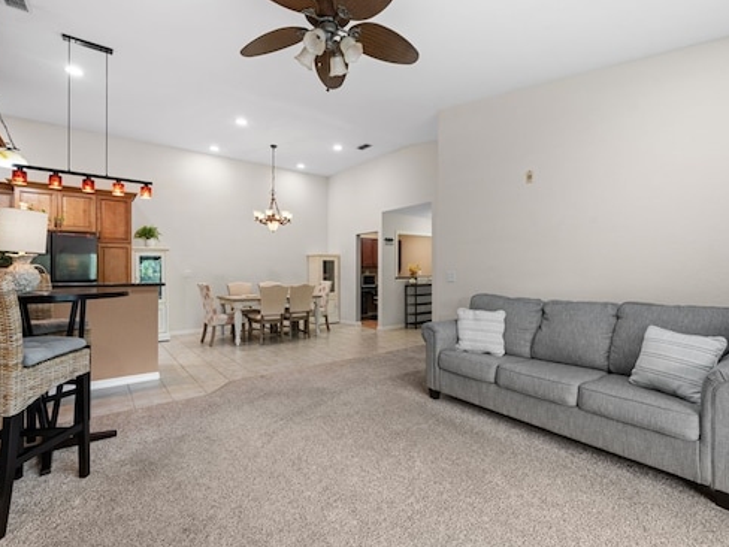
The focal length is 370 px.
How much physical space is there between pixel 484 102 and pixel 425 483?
396 cm

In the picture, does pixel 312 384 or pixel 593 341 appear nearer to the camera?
pixel 593 341

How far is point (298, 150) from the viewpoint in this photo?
263 inches

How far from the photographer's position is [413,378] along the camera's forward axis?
4026 millimetres

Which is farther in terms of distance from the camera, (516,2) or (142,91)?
(142,91)

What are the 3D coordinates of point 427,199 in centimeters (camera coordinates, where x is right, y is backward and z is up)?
(110, -630, 127)

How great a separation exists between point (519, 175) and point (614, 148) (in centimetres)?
88

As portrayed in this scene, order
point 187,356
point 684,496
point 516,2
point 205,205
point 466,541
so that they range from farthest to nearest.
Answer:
point 205,205 → point 187,356 → point 516,2 → point 684,496 → point 466,541

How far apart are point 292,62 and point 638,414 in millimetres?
3999

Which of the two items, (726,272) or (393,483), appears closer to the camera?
(393,483)

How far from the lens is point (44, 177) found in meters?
5.63

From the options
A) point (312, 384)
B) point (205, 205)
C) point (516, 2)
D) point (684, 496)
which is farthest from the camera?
point (205, 205)

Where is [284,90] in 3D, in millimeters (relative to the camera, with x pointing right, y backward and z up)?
(-916, -4264, 2117)

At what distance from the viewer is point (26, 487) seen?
2061mm

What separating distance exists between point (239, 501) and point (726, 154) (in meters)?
4.11

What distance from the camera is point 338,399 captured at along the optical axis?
11.1ft

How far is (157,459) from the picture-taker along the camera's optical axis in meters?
2.36

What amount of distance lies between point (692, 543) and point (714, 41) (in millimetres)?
3508

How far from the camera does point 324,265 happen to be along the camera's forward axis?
832 centimetres

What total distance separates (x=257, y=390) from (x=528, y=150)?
12.1 feet

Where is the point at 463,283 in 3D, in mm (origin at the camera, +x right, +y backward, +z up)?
(1212, -4452, -114)

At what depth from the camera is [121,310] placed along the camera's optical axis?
12.4 feet

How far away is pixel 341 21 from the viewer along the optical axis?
2330 mm
